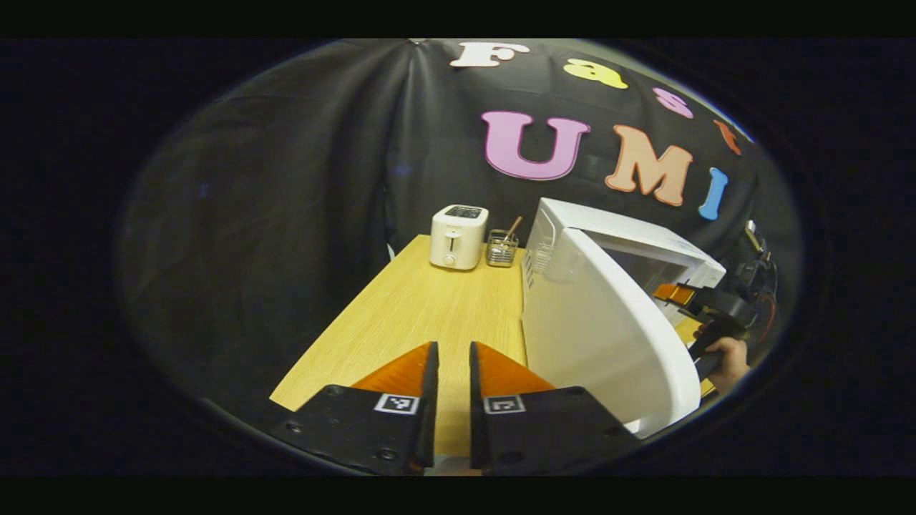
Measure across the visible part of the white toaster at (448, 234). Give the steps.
Real size ≈ 12.5 cm
Edge pixels: (430, 232), (483, 240)
Apparent size = √((483 − 430)² + (240 − 232)²) = 54 px
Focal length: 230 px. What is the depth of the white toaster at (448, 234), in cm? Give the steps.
Depth = focal length × real size / apparent size = 230 × 12.5 / 54 = 53.2 cm
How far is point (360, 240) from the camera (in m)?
0.67
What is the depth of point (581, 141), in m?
0.49
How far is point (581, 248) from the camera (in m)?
0.23
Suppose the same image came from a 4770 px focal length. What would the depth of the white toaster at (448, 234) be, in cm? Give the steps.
Depth = focal length × real size / apparent size = 4770 × 12.5 / 54 = 1104.2 cm
